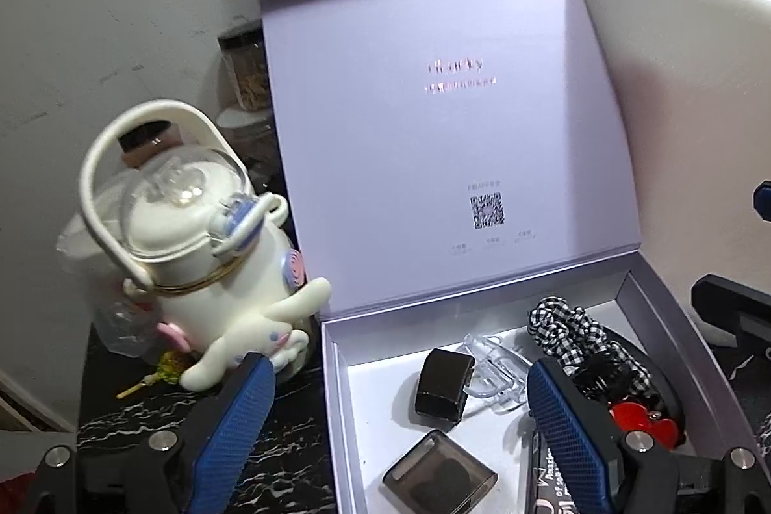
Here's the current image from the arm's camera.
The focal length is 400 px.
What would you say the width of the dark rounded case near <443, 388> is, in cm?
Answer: Looks like 3 cm.
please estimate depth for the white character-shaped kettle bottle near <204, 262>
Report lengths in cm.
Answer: Its depth is about 18 cm.
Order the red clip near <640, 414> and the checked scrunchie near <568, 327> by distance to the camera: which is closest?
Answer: It's the red clip.
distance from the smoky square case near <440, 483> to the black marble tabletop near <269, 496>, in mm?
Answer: About 114 mm.
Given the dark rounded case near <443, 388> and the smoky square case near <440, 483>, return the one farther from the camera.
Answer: That's the dark rounded case.
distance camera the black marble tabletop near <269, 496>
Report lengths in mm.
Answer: About 212 mm.
